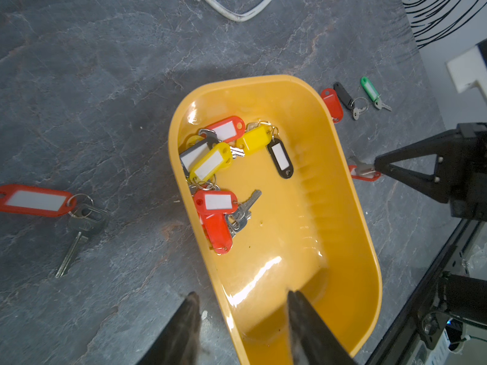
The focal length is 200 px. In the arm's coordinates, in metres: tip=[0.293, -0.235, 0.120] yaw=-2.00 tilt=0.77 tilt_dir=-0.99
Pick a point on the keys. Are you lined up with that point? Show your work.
Keys: at (211, 163)
Spot straight below the gripper: (212, 275)
Offset right in the image: about 0.012 m
Offset up in the image: about 0.085 m
Image right, in the arm's axes = (cos(yaw), sin(yaw)) = (cos(-2.00), sin(-2.00)) = (-0.416, -0.909)
Image up, in the arm's axes = (-sin(yaw), cos(yaw)) = (0.909, -0.416)
Move = offset right * image right + offset up * image up = 0.012 * (-0.416, -0.909) + 0.085 * (0.909, -0.416) = (0.072, -0.046) m
Target = tip + move = (0.293, -0.235) + (0.072, -0.046) = (0.365, -0.281) m
Length of the move = sqrt(0.072^2 + (-0.046)^2) = 0.085 m
Lined up (within 0.02 m)? 0.085 >= 0.02, so no
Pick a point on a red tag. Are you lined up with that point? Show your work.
Red tag: at (29, 200)
Spot straight below the gripper: (212, 275)
Offset right in the image: about -0.116 m
Offset up in the image: about 0.048 m
Image right, in the arm's axes = (cos(yaw), sin(yaw)) = (cos(-2.00), sin(-2.00)) = (-0.416, -0.909)
Image up, in the arm's axes = (-sin(yaw), cos(yaw)) = (0.909, -0.416)
Move = offset right * image right + offset up * image up = -0.116 * (-0.416, -0.909) + 0.048 * (0.909, -0.416) = (0.092, 0.085) m
Target = tip + move = (0.293, -0.235) + (0.092, 0.085) = (0.385, -0.150) m
Length of the move = sqrt(0.092^2 + 0.085^2) = 0.125 m
Lined up (within 0.02 m)? 0.125 >= 0.02, so no
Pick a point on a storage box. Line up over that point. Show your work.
Storage box: at (349, 253)
Spot straight below the gripper: (212, 275)
Offset right in the image: about 0.169 m
Offset up in the image: about -0.002 m
Image right, in the arm's axes = (cos(yaw), sin(yaw)) = (cos(-2.00), sin(-2.00)) = (-0.416, -0.909)
Image up, in the arm's axes = (-sin(yaw), cos(yaw)) = (0.909, -0.416)
Move = offset right * image right + offset up * image up = 0.169 * (-0.416, -0.909) + (-0.002) * (0.909, -0.416) = (-0.072, -0.153) m
Target = tip + move = (0.293, -0.235) + (-0.072, -0.153) = (0.221, -0.388) m
Length of the move = sqrt((-0.072)^2 + (-0.153)^2) = 0.169 m
Lined up before moving (within 0.02 m)? 0.169 >= 0.02, so no
